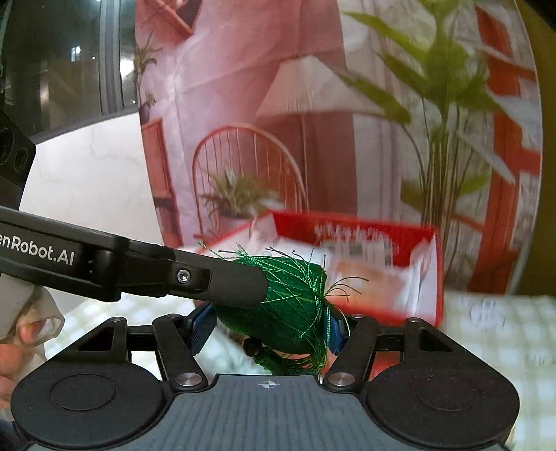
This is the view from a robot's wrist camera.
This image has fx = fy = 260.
Point to the chair, then give the depth in centimetres. x=296, y=168, 56.9 centimetres
how far away is the spot at pixel x=414, y=240 from the camera in this shot
(Unit: centimetres) Leave out the unit. 37.3
